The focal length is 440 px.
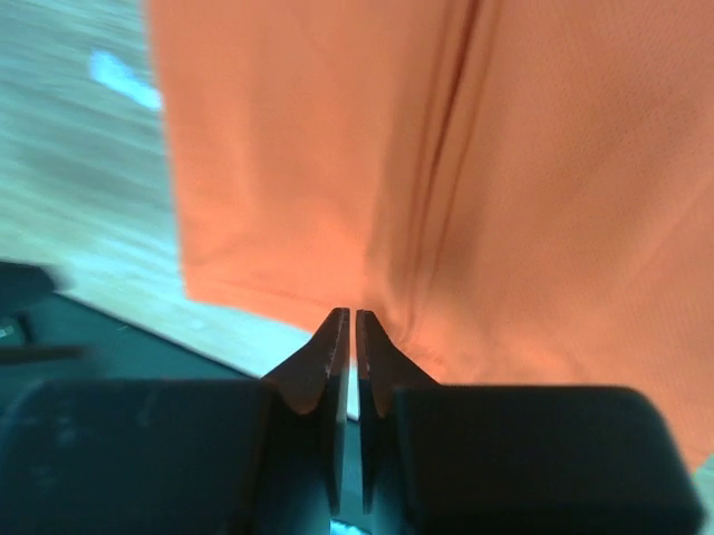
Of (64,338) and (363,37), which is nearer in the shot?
(363,37)

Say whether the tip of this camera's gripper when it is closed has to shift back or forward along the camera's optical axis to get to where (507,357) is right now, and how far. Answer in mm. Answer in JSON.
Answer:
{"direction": "forward", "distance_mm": 22}

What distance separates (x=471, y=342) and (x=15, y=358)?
0.153 meters

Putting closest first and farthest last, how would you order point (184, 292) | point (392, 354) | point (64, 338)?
point (392, 354), point (184, 292), point (64, 338)

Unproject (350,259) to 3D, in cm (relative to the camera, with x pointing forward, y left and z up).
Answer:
(16.9, 0.3, 0.3)

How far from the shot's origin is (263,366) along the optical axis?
0.761 ft

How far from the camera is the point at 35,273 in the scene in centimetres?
16.7

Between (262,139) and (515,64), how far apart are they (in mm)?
85

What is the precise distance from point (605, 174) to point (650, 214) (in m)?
0.018

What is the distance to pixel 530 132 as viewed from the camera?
0.405 ft

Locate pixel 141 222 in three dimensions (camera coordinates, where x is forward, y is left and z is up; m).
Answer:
(0.203, 0.102, 0.021)

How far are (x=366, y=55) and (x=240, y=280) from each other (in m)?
0.106

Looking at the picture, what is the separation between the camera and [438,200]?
0.144 m

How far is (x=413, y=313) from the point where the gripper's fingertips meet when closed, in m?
0.034

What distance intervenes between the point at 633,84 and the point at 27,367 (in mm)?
185

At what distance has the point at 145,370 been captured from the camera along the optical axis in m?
0.272

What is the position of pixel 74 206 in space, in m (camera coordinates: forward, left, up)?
(0.214, 0.141, 0.030)

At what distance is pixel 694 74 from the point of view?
104 millimetres

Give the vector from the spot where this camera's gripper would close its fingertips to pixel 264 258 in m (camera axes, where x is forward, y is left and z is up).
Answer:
(0.029, 0.035, 0.022)

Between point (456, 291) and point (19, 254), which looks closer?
point (456, 291)

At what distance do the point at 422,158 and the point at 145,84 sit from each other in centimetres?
10.7

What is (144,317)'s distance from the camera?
9.69 inches

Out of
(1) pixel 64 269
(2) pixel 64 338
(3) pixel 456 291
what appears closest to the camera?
(3) pixel 456 291

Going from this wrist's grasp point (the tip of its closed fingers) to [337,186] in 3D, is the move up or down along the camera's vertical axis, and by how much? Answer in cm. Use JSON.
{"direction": "up", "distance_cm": 4.6}

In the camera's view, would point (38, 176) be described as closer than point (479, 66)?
No

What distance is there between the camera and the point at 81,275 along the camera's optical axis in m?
0.245

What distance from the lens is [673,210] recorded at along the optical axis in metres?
0.121
